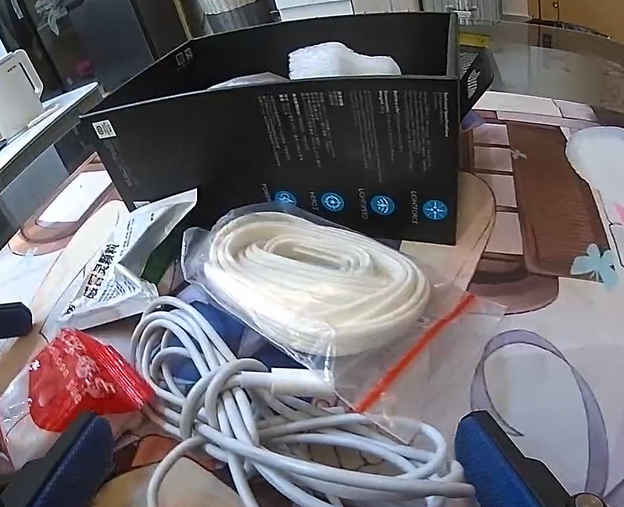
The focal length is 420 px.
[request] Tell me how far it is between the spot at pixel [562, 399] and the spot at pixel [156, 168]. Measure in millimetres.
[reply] 197 millimetres
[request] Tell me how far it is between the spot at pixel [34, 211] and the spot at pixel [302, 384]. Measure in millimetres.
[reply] 293 millimetres
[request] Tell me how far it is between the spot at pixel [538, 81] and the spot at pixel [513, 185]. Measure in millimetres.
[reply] 173 millimetres
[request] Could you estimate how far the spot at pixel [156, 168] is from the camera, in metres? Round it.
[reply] 0.19 metres
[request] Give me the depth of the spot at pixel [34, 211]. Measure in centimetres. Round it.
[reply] 29 centimetres
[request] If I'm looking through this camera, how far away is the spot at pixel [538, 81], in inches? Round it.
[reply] 12 inches
